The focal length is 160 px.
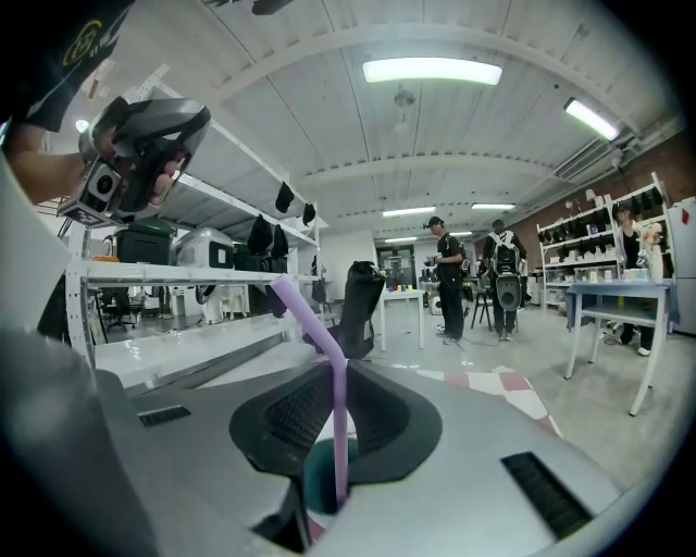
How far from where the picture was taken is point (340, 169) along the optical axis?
2.526 m

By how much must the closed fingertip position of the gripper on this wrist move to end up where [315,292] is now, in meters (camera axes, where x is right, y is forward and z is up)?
(-0.391, 1.891, -0.134)

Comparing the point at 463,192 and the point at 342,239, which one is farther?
the point at 342,239

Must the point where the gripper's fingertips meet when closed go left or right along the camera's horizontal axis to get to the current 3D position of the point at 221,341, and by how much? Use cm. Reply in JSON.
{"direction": "left", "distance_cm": 73.8}

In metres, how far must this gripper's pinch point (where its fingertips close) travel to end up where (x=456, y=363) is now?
1.975

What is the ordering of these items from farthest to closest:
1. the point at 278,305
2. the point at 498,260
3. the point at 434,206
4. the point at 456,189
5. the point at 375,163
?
the point at 434,206, the point at 456,189, the point at 375,163, the point at 498,260, the point at 278,305

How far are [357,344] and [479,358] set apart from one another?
1.432 metres

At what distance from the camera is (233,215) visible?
99.2 centimetres

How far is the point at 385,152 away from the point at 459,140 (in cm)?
116.8

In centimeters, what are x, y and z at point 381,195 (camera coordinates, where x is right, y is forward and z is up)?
(75.6, 349.7, 187.1)

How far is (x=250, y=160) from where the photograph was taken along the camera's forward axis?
0.947 m

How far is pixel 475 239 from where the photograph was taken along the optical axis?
526.3 centimetres

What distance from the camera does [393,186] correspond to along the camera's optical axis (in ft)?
10.254

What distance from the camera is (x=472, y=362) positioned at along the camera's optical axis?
137.8 cm

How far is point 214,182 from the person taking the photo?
3.511 feet

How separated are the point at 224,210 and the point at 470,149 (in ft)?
11.049

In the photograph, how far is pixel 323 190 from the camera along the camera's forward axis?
3.188m

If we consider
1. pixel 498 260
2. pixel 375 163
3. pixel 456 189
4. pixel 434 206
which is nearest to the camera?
pixel 498 260

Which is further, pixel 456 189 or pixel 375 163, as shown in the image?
pixel 456 189

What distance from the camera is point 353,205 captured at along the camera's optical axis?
12.861 ft

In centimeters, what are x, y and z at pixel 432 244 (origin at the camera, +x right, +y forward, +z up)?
(285.6, 516.8, 111.1)

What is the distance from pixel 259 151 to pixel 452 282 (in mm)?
3099

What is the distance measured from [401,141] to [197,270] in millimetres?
2789

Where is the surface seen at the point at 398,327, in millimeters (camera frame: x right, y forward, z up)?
(967, 3001, -980)

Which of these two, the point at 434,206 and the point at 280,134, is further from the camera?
the point at 434,206

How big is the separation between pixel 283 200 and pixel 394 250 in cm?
466.7

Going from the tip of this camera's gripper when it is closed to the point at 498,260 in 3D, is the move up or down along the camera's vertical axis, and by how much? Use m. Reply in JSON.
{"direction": "up", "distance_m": 0.260}
